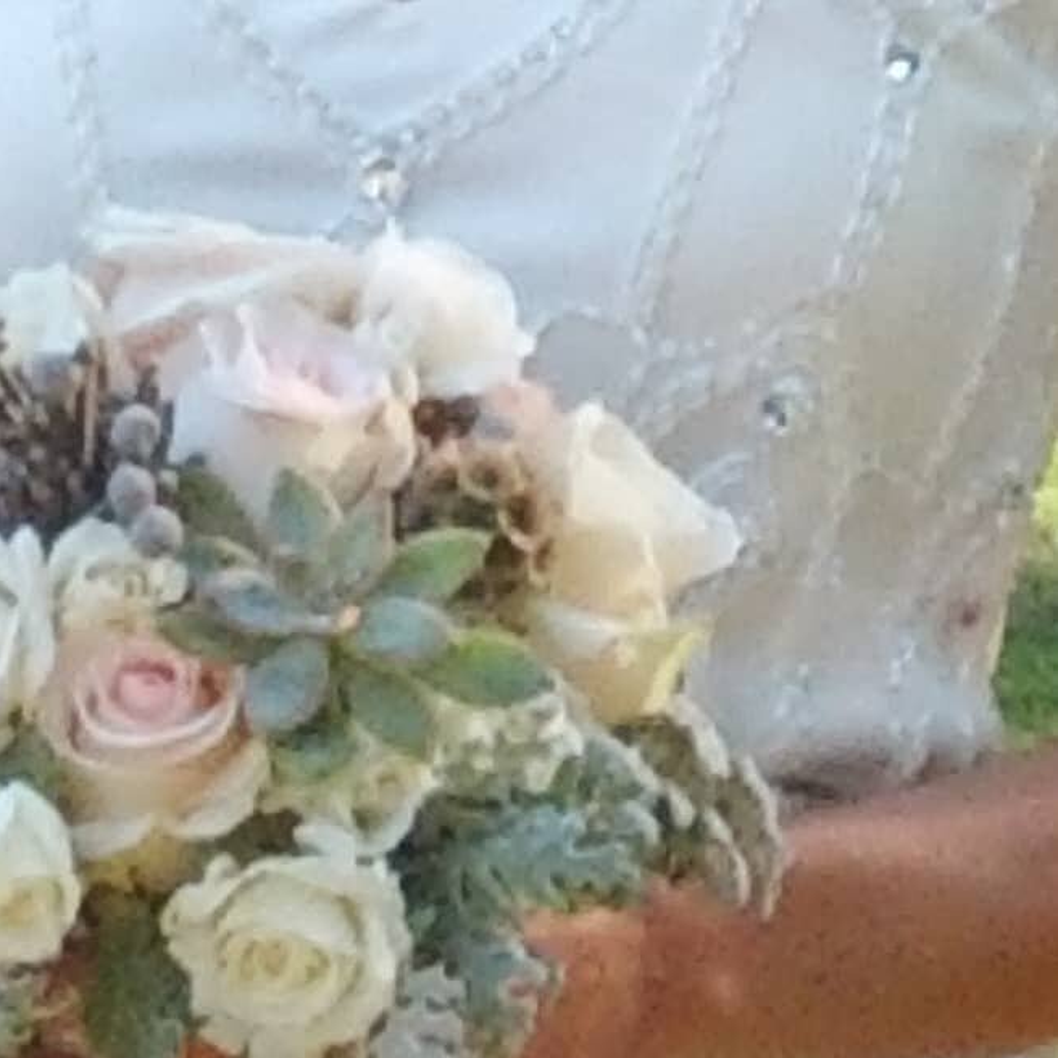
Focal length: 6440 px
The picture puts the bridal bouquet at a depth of 1.32 metres.
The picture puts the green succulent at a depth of 1.31 metres.
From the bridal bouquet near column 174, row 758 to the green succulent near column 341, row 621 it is 0.04 metres.
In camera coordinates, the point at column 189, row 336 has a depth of 1.37 metres.
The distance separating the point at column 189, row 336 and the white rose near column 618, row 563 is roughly 0.10 metres.
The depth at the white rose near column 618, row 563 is 1.36 metres.
